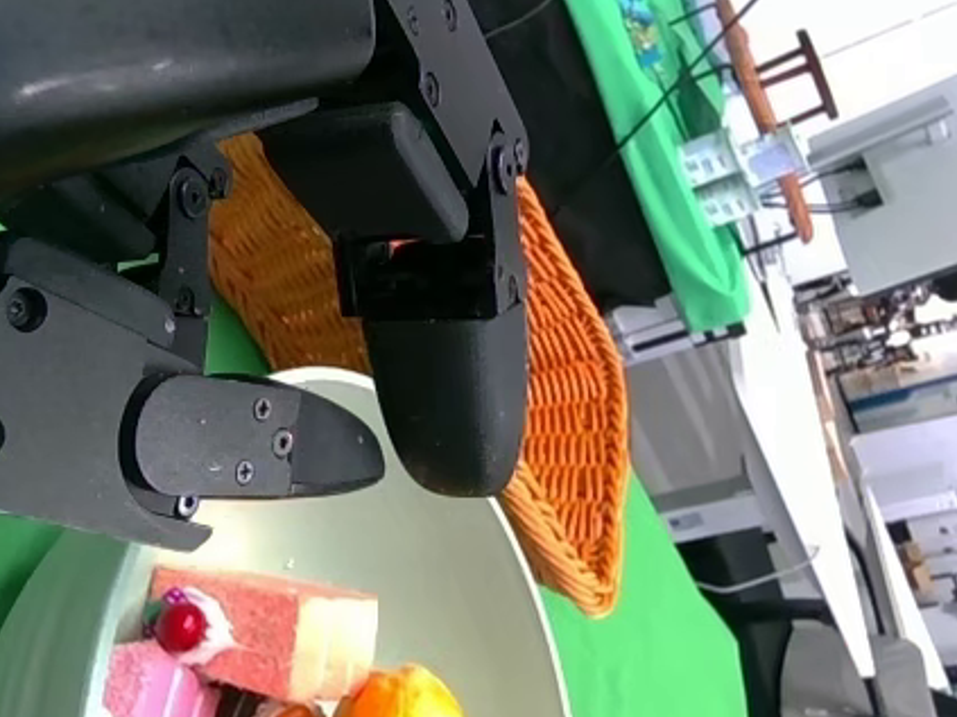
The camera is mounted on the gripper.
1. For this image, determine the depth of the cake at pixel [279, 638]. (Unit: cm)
26 centimeters
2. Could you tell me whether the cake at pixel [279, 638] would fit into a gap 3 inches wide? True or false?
true
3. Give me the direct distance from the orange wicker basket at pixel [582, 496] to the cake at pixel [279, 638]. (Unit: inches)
9 inches
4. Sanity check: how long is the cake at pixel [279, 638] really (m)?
0.07 meters
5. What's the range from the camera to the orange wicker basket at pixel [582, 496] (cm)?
46 centimeters
